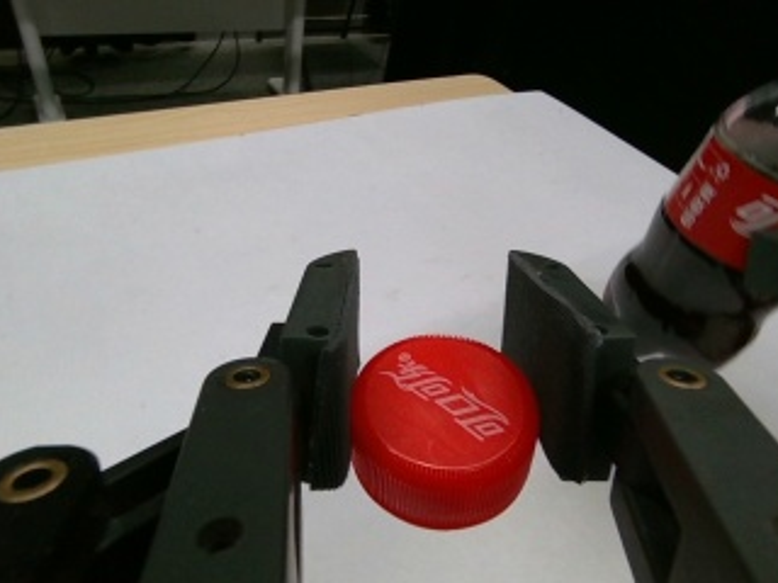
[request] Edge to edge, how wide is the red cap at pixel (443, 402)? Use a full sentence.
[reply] The red cap at pixel (443, 402) is roughly 0.028 m across.
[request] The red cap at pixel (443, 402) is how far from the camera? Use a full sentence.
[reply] Looking through the camera, the red cap at pixel (443, 402) is about 0.084 m away.
